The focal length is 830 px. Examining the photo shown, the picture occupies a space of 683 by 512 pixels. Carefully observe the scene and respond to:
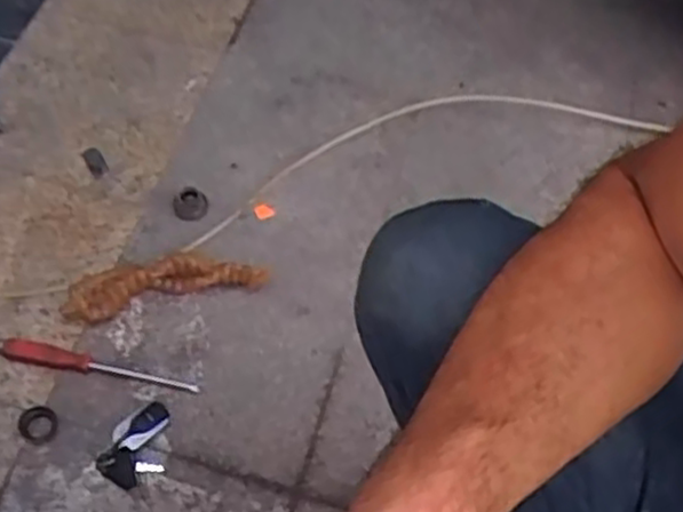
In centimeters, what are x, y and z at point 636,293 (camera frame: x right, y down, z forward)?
(14.4, 1.8, 40.9)

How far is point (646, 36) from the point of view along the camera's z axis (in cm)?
129.5

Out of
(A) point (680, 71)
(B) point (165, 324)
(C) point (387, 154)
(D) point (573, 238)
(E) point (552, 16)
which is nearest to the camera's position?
(D) point (573, 238)

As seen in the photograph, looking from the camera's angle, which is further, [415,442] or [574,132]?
[574,132]

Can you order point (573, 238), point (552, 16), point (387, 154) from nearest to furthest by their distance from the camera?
point (573, 238) < point (387, 154) < point (552, 16)

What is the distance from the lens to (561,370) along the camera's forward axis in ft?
1.29

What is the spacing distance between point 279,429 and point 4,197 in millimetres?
450

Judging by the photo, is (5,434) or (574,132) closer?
(5,434)

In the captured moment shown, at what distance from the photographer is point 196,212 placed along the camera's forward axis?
104.8 cm

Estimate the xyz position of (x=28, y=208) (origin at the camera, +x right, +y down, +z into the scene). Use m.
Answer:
(-0.390, -0.059, 1.027)

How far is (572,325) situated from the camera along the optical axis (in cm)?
40.6

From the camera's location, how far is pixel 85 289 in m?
0.97

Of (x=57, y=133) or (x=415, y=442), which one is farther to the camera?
(x=57, y=133)

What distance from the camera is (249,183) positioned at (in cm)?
111.2

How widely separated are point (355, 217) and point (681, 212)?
67.6 centimetres

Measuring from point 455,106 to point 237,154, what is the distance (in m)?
0.33

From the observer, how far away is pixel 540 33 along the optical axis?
1.38m

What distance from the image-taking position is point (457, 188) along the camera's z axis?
1147 millimetres

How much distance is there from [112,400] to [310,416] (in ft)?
0.72

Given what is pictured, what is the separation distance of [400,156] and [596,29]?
43.1cm

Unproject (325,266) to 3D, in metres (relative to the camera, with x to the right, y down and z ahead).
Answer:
(-0.020, 0.013, 1.021)

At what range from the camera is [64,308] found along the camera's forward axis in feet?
3.13

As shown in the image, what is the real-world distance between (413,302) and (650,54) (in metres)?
0.96
